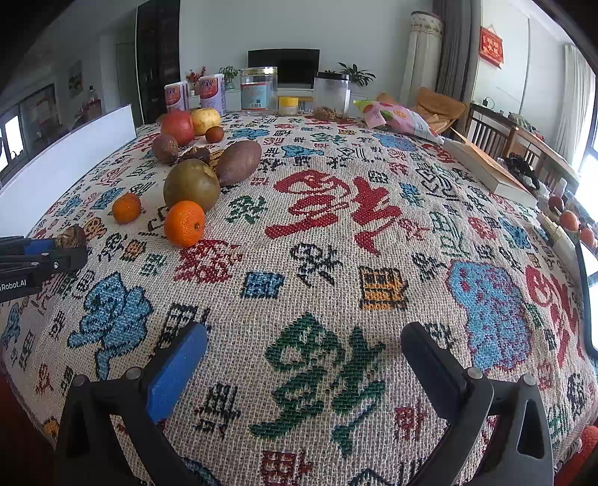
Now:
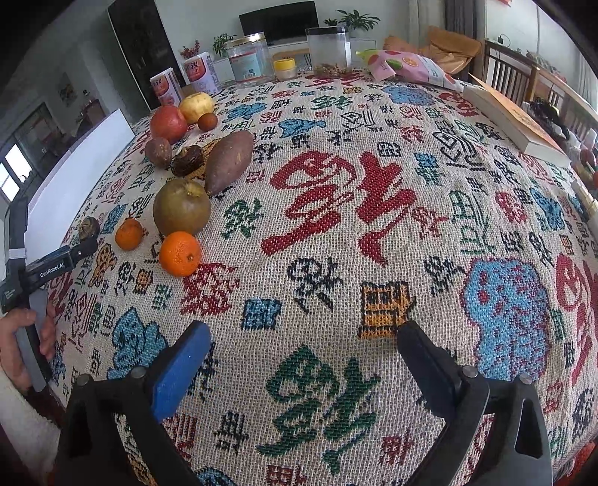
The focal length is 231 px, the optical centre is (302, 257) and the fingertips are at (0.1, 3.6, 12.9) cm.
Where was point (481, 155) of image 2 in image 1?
[456, 190]
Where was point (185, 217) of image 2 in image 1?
[199, 191]
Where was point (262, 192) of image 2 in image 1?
[266, 193]
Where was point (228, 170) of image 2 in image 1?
[239, 167]
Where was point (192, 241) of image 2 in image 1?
[201, 213]
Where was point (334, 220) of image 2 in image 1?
[332, 220]
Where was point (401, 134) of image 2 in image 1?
[389, 167]
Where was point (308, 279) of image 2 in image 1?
[310, 259]
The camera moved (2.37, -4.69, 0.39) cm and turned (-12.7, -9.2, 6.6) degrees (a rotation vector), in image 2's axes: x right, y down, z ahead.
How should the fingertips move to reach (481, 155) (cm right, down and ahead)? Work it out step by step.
Same point in image 1: (456, 190)
Lens distortion: too large to triangulate
Estimated depth ≈ 17.1 cm
Right of the camera ≈ 19.0 cm
Down from the camera ≈ -10.8 cm
Offset = (right, down, depth) - fingertips = (19.0, -10.8, 17.1) - (0.1, 3.6, 12.9) = (18.9, -14.4, 4.2) cm
If I closed now, would that point be between the fingertips? no
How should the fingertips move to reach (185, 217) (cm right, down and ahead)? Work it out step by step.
Same point in image 1: (199, 191)
Lens distortion: large, but it mostly cancels out here
Corrected for the turn = (199, 191) rotated by (12.7, 9.2, -6.6) degrees = (224, 148)
Shift in y = 148 - 217 = -69 px
Pixels from centre = 148 - 257 = -109 px
Depth = (focal length · move down - pixels from centre · move ahead) / shift = (231 · (-4.69) - (-109) · 0.39) / (-69) = (-1083.39 - (-42.51)) / (-69) = -1040.88 / (-69) = 15.1 cm
Right of the camera ≈ -8.5 cm
Down from the camera ≈ -2.9 cm
Offset = (right, down, depth) - fingertips = (-8.5, -2.9, 15.1) - (0.1, 3.6, 12.9) = (-8.6, -6.5, 2.2) cm
If I closed now, would that point be between the fingertips? no
